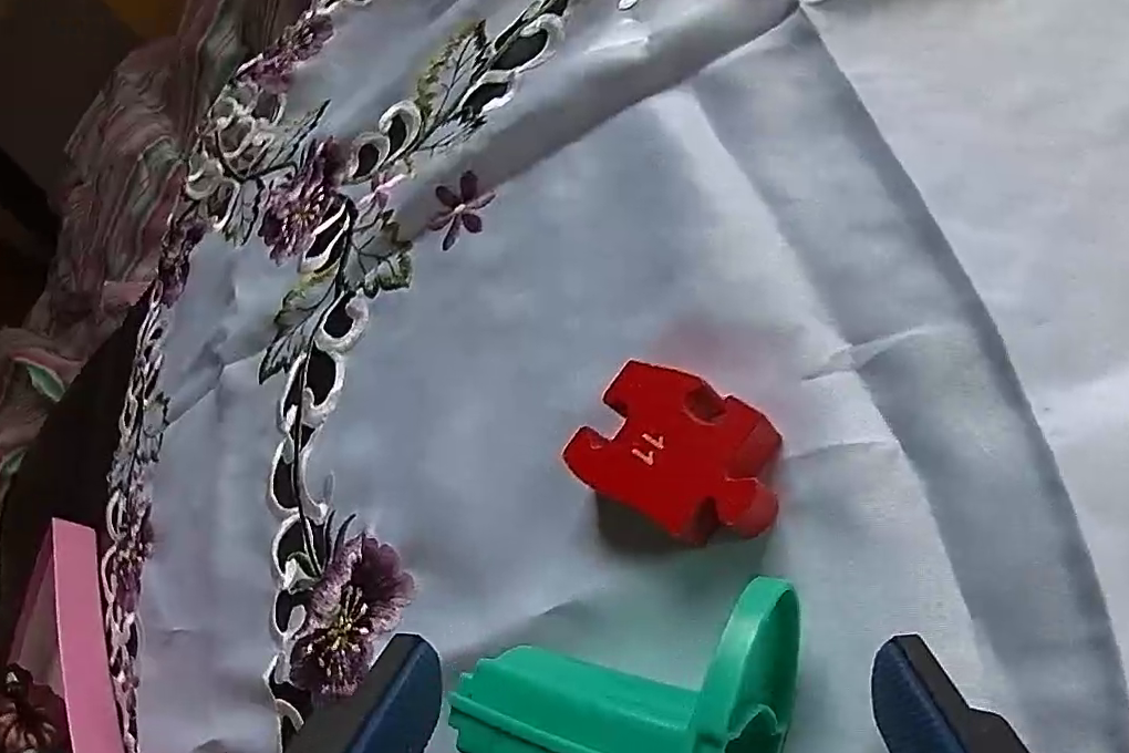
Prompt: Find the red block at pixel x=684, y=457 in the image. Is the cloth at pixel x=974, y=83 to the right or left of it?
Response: Right

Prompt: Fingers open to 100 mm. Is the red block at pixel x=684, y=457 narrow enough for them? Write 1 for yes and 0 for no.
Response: 1

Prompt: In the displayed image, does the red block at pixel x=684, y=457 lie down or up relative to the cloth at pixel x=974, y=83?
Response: Down

